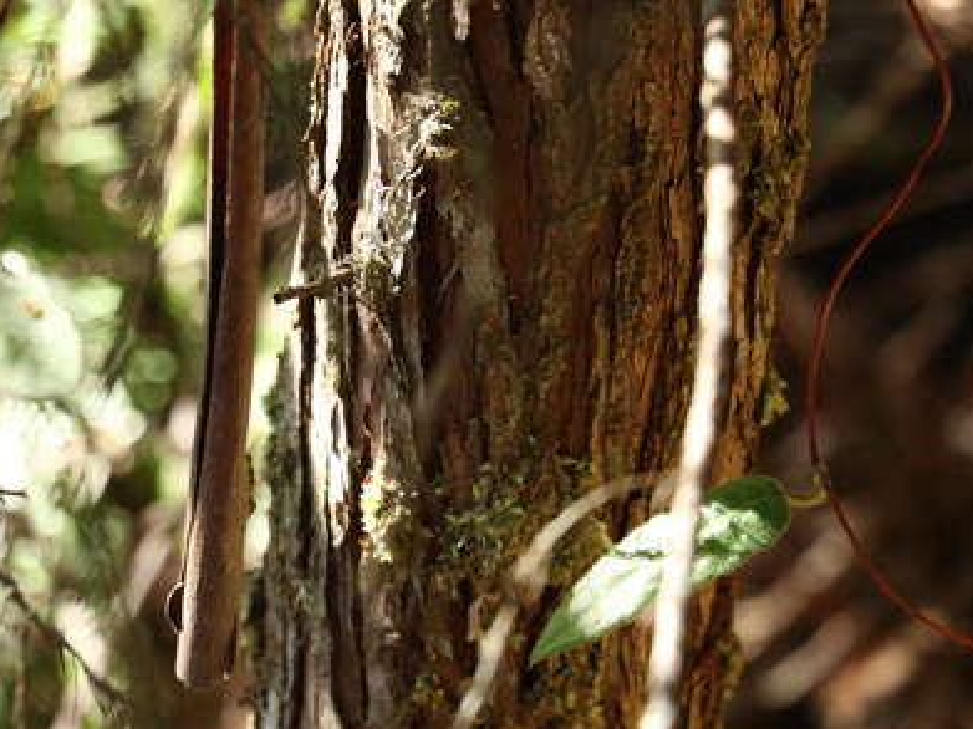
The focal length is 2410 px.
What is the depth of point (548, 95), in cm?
51.5
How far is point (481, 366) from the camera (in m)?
0.533
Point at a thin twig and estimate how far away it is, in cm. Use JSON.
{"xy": [501, 635], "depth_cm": 50.6}
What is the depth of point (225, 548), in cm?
56.2
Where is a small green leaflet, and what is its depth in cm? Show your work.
Location: (643, 561)
Edge pixels: (533, 648), (782, 491)
Size in pixels = √((782 − 533)² + (648 − 491)²) = 294 px
Actual size ≈ 6.0 cm
Depth = focal length × actual size ÷ size in pixels = 2410 × 6.0 ÷ 294 = 49.2 cm
